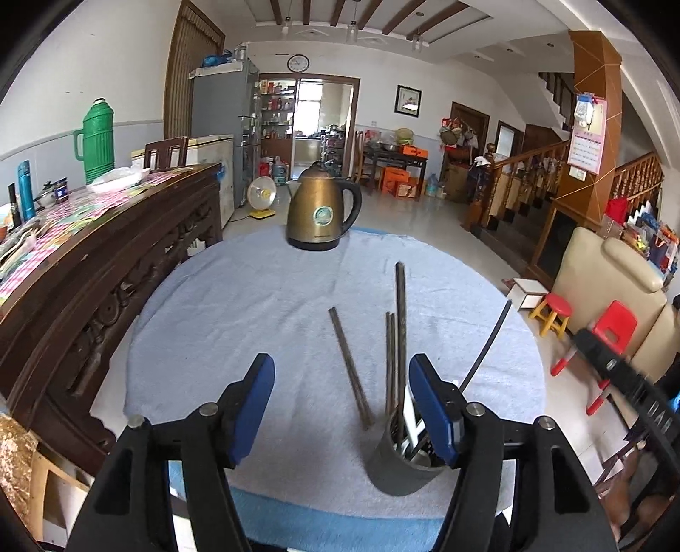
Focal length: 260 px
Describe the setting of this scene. It is a home interior with a tiled floor, a staircase and a doorway to another room.
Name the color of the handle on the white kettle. The kettle is gold-brown; its handle is black
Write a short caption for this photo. Gripper above a table with chopsticks and a kettle
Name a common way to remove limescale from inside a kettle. Boil diluted vinegar in it, then rinse
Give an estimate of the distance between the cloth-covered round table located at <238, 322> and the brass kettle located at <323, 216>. 14.0 inches
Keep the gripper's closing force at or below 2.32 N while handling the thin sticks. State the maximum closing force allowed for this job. 2.32 N
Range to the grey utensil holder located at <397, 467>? 7.3 inches
